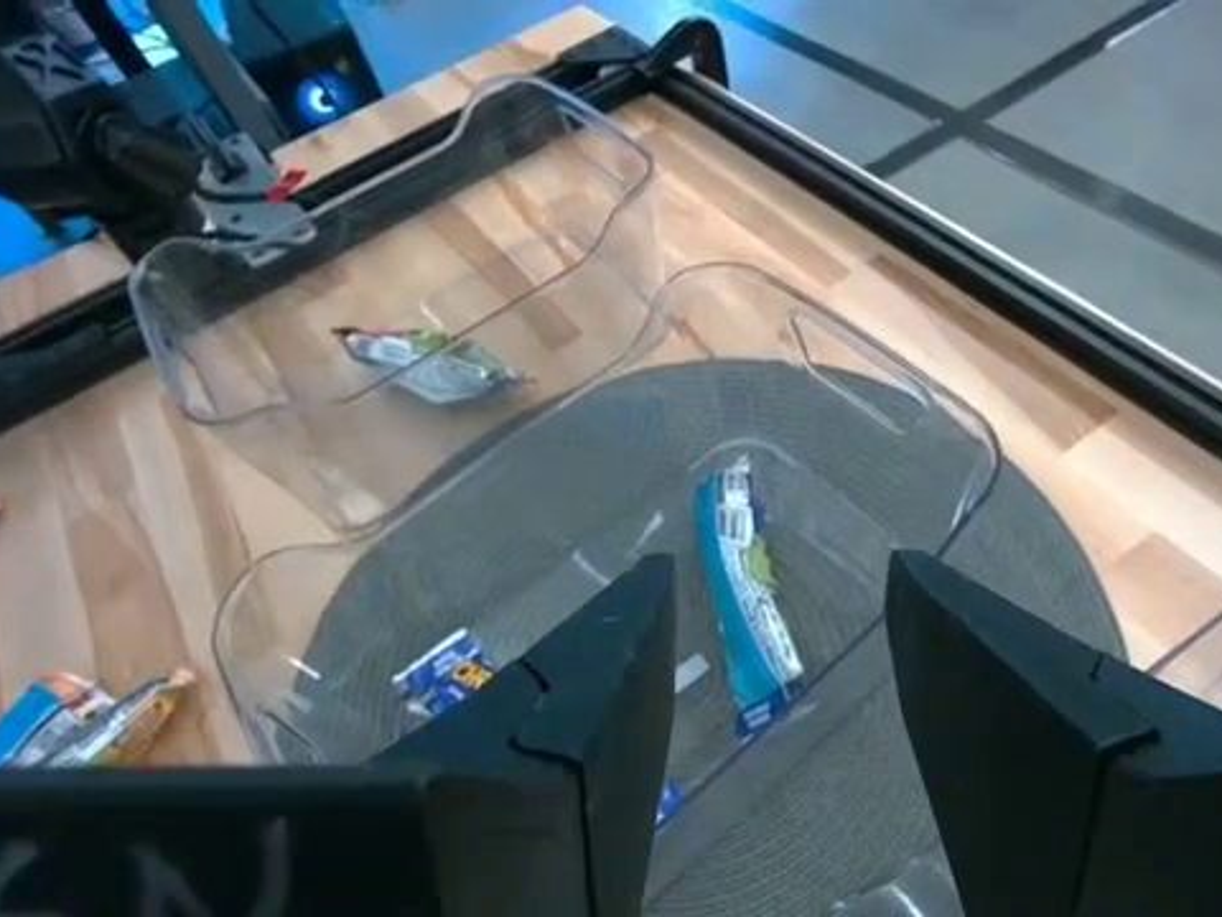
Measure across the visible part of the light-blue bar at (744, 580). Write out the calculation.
Actual size ≈ 11.4 cm
Endpoints: (720, 472), (775, 717)
Apparent size = sqrt((775 - 720)^2 + (717 - 472)^2) = 251 px
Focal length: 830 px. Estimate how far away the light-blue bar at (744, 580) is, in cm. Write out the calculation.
Depth = focal length * actual size / apparent size = 830 * 11.4 / 251 = 37.7 cm
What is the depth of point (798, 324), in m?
0.487
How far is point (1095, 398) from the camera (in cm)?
42.4
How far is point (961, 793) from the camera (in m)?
0.082
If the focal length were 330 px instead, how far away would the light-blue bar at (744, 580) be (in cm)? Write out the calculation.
Depth = focal length * actual size / apparent size = 330 * 11.4 / 251 = 15.0 cm
